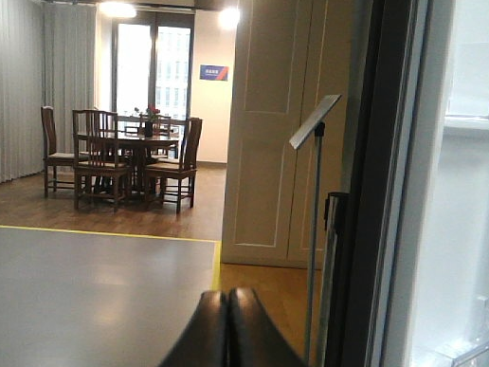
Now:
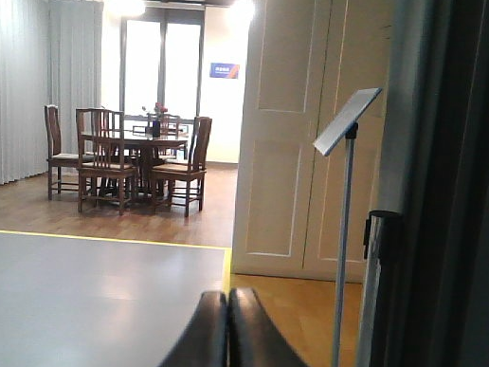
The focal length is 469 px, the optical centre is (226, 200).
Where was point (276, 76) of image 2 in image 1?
[261, 80]
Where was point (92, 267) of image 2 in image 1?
[90, 258]
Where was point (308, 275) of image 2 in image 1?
[292, 264]
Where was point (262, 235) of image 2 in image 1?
[249, 228]
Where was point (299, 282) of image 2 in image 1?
[284, 270]
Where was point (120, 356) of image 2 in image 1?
[121, 332]
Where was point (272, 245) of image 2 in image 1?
[258, 236]
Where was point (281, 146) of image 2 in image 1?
[266, 145]
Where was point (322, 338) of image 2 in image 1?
[302, 317]
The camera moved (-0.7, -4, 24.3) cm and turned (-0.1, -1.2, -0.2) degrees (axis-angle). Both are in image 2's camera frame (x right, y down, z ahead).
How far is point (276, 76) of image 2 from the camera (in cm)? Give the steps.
Same point in image 1: (261, 80)
Lens distortion: small
Corrected for the turn = (261, 80) rotated by (0.1, 1.2, 0.2) degrees = (271, 79)
Parallax in x = 271 - 276 = -5 px, too small to triangulate
Depth by eye ≈ 302.0 cm
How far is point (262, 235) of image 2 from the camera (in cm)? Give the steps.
Same point in image 1: (249, 228)
Lens distortion: small
Corrected for the turn = (249, 228) rotated by (0.1, 1.2, 0.2) degrees = (259, 227)
Parallax in y = 227 - 235 = -8 px, too small to triangulate
Depth by eye ≈ 324.2 cm
